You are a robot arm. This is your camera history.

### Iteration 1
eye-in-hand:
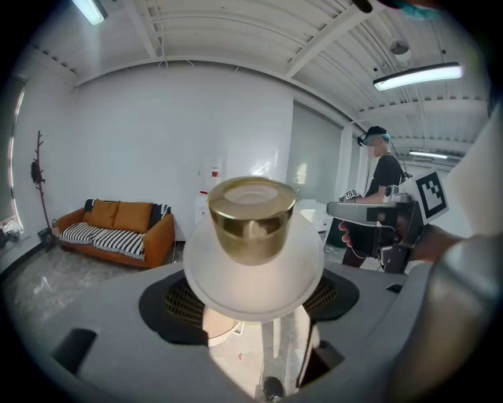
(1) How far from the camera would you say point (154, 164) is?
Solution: 1.25 m
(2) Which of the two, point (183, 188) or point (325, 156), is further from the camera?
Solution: point (325, 156)

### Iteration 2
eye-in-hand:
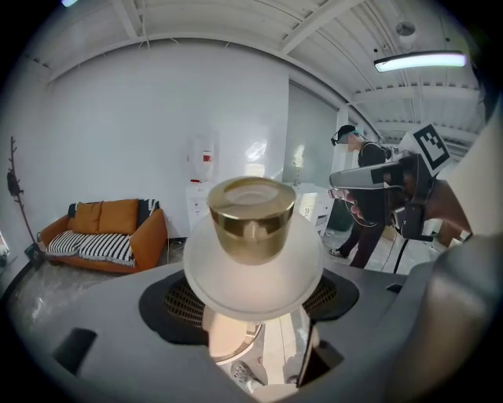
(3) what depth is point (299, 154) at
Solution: 1.96 m
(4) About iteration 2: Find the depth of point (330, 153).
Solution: 2.32 m
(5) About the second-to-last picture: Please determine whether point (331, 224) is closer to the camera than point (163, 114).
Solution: no
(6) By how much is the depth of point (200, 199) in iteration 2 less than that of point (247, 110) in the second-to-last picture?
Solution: 0.34 m
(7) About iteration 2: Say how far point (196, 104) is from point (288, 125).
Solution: 1.39 m
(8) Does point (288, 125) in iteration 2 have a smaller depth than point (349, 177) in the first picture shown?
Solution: yes
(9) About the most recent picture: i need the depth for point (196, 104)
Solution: 1.06 m
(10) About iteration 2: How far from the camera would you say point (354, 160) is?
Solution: 2.86 m
